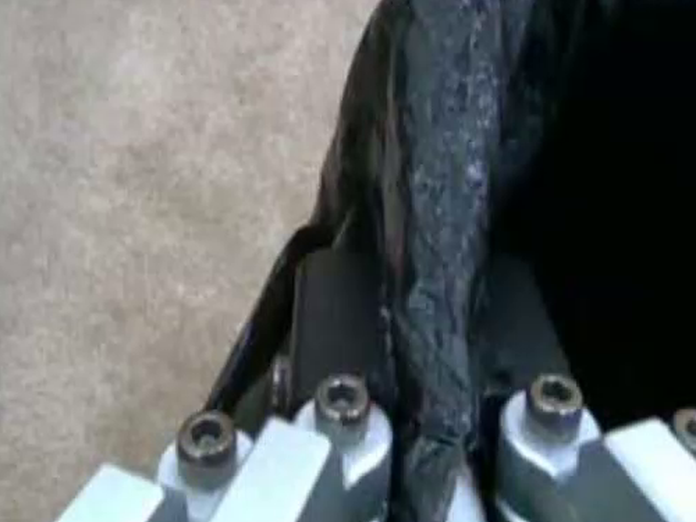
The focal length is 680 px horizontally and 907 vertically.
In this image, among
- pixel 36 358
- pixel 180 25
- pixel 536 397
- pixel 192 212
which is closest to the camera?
pixel 536 397

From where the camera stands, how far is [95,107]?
0.559 meters

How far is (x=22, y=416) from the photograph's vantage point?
400 millimetres

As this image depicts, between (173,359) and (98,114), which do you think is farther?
(98,114)

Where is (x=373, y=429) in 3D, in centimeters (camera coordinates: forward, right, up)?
(9.1, 0.4, -1.7)

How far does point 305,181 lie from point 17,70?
0.247 m

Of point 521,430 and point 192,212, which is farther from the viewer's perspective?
point 192,212

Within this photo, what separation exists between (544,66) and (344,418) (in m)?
0.089

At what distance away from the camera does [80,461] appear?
0.398 m

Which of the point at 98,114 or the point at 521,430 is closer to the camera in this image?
the point at 521,430

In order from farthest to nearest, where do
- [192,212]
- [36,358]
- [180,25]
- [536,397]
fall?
[180,25]
[192,212]
[36,358]
[536,397]

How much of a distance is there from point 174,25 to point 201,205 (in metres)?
0.186

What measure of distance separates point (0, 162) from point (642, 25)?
0.456 metres

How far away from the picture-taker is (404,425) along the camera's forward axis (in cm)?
9.3

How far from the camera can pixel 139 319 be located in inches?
18.32

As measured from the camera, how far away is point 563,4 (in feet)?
0.483

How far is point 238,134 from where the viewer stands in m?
0.609

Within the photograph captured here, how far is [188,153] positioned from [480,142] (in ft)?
1.622

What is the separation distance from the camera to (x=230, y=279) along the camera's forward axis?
1.689 ft

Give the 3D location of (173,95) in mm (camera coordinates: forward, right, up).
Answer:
(604, -154, 111)

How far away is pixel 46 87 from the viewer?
0.552m

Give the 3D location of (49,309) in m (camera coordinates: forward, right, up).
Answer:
(0.444, -0.195, -0.024)

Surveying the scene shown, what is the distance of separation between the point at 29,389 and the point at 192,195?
7.12 inches
